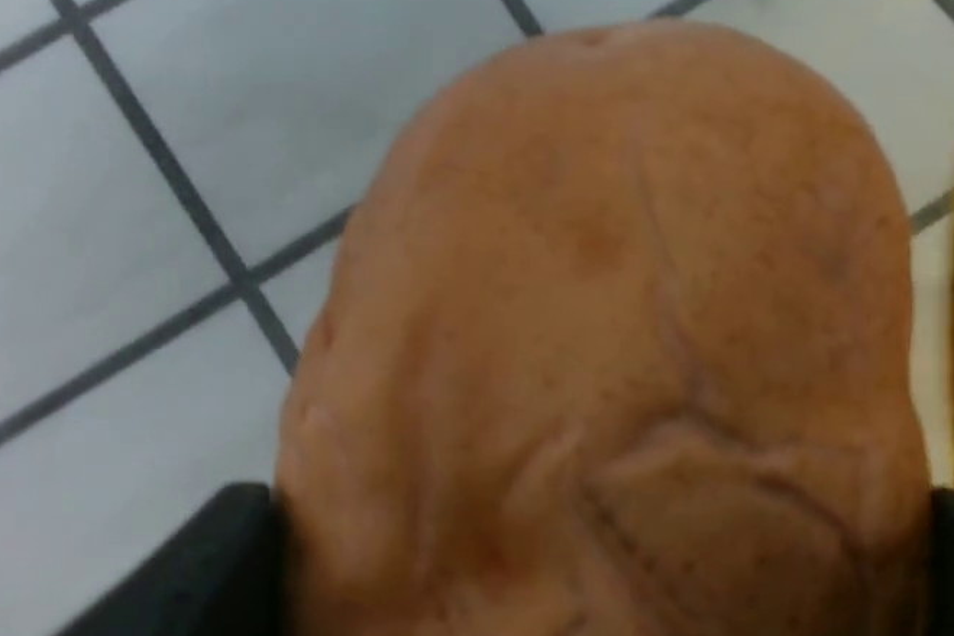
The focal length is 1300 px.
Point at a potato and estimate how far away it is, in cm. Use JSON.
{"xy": [615, 348], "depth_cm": 9.7}
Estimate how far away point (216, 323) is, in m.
0.167
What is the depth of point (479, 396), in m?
0.098
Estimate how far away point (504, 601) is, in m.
0.095
